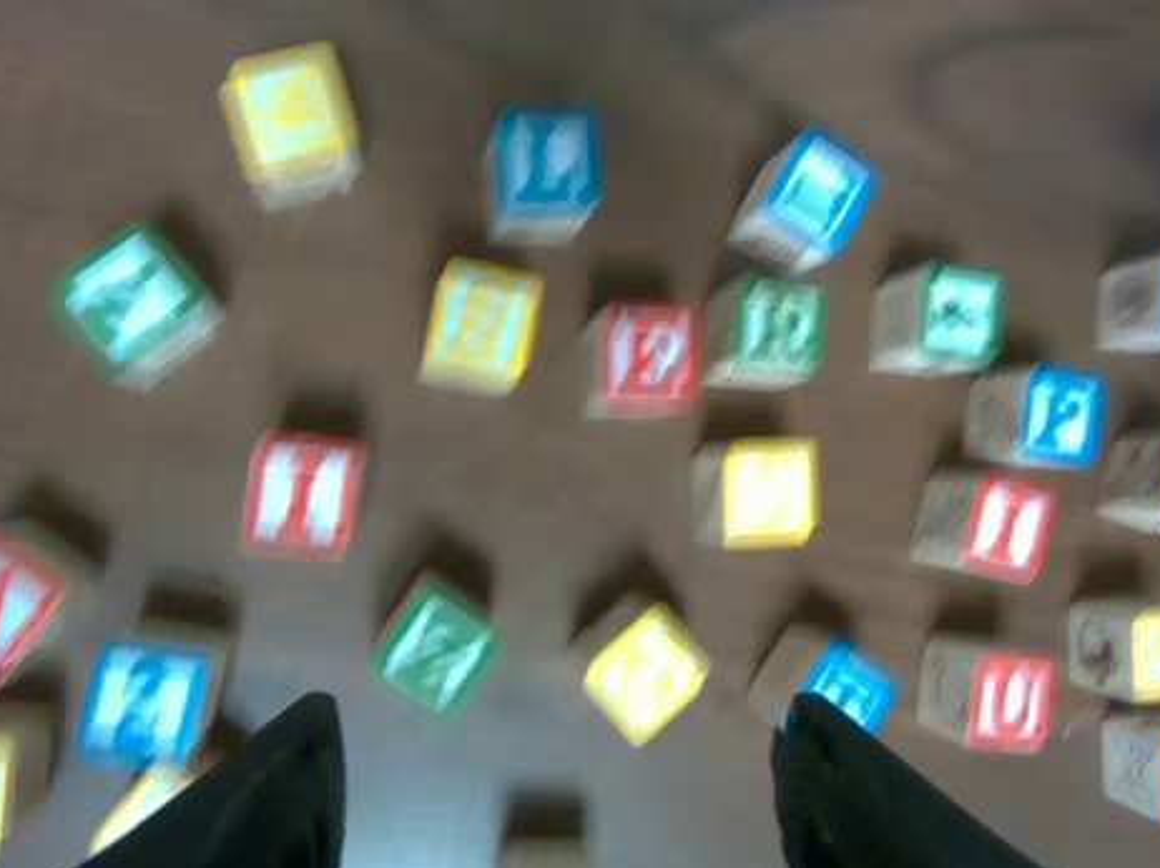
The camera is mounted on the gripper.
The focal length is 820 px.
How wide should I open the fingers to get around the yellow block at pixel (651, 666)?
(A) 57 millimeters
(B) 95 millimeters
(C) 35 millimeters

C

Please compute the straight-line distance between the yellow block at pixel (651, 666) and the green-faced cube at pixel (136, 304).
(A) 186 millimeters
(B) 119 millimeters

A

